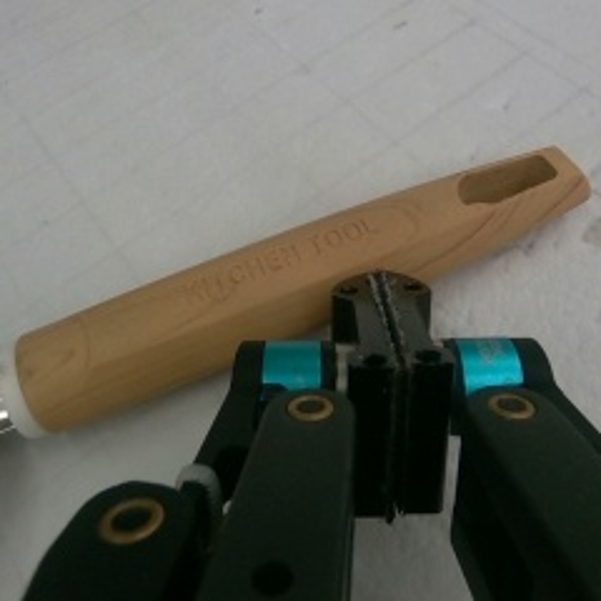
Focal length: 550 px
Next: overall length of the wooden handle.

0.12 m

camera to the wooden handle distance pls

0.10 m

